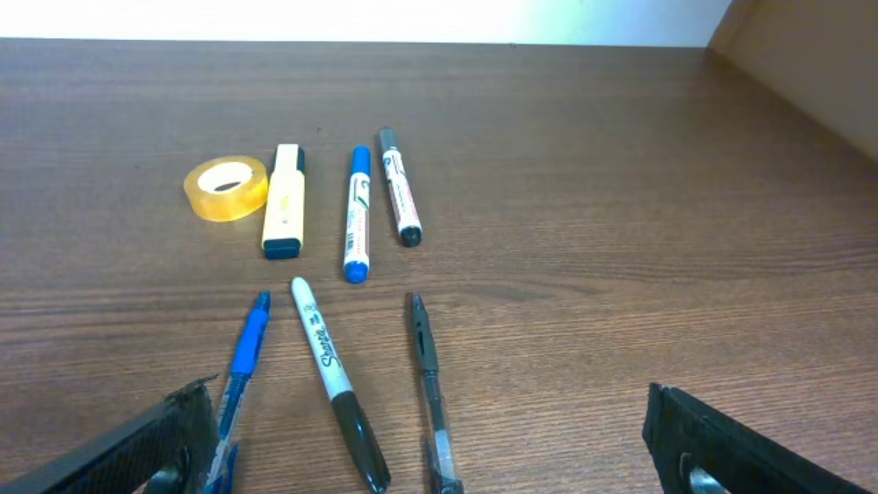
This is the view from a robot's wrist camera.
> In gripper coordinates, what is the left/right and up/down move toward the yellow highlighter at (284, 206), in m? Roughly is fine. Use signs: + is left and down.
(+0.11, +0.03)
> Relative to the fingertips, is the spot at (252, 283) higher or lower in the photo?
higher
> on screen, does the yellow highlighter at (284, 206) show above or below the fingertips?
above
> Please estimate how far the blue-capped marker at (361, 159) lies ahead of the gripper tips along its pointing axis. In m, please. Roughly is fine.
0.28
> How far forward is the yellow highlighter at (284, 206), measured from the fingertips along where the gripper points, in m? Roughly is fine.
0.22
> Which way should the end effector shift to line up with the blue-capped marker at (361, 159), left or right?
left
